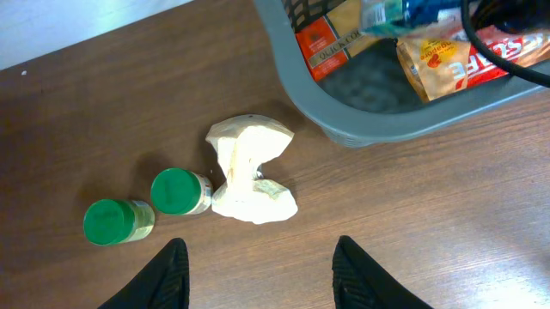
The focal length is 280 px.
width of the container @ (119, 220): 6.1 centimeters
